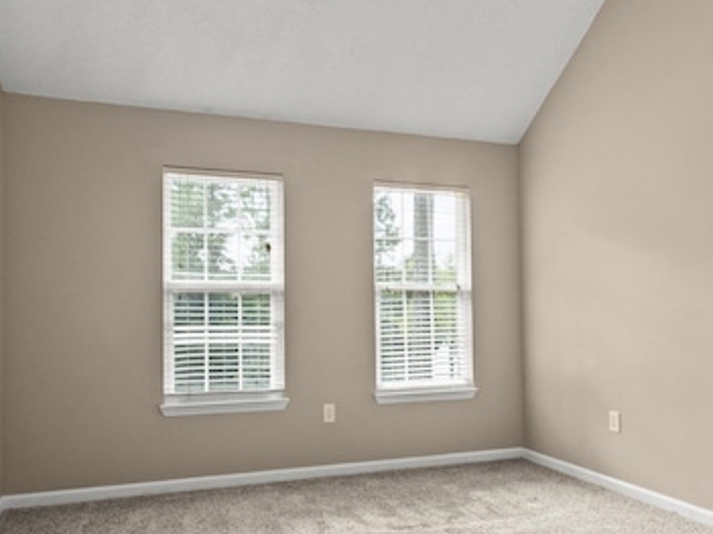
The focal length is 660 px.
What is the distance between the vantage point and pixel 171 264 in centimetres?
398

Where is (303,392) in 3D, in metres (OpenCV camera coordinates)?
(-0.34, 0.80, 4.16)

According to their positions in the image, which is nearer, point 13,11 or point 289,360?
point 13,11

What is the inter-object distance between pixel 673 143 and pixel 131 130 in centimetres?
299

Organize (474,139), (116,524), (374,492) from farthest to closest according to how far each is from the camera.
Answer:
(474,139) → (374,492) → (116,524)

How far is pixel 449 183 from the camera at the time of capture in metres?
4.67

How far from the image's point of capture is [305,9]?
362 cm

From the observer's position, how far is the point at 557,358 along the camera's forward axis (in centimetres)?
433

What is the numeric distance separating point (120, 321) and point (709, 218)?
3.16m

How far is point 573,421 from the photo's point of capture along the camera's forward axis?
4.16m

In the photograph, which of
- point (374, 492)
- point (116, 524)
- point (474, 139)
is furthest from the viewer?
point (474, 139)

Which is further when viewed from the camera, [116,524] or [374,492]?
[374,492]

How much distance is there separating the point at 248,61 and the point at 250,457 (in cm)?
235

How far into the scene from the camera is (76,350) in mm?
3714

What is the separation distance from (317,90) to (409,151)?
820 mm

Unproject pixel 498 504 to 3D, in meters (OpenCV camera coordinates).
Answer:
(0.77, 1.29, 3.53)

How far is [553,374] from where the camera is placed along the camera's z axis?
4374 mm

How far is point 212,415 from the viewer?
394 centimetres

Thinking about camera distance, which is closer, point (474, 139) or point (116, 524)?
point (116, 524)

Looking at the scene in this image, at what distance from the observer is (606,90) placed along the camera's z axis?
12.8 feet

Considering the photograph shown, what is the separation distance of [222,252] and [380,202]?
3.77 feet

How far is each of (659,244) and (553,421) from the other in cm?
145

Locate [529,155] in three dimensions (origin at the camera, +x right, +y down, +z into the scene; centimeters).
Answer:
(121, -78, 471)
